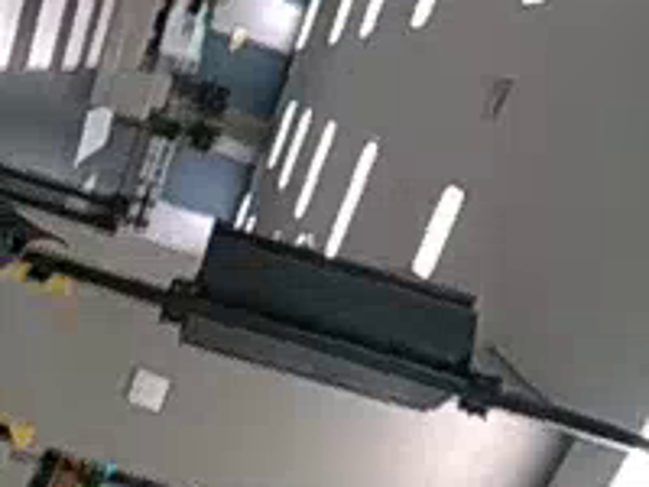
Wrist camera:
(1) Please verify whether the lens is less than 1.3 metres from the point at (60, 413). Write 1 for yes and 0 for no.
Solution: 0
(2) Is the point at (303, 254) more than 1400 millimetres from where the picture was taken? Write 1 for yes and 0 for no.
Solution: 1
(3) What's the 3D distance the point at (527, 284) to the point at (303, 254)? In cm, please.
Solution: 186.7 centimetres.
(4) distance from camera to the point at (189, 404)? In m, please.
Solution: 2.378 metres.
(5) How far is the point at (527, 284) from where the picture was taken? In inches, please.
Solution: 131.8 inches.
